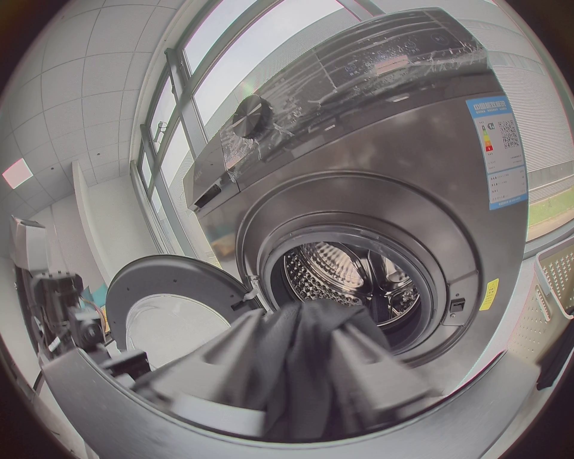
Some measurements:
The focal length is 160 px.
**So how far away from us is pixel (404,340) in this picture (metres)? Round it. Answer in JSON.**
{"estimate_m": 0.20}

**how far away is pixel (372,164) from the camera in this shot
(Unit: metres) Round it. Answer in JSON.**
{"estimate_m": 0.14}

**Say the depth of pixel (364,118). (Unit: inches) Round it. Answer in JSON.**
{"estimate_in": 5}

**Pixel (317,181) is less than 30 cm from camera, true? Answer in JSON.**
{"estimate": true}

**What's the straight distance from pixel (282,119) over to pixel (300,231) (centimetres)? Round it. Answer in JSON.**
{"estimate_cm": 15}

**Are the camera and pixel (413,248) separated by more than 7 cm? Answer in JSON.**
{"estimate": true}

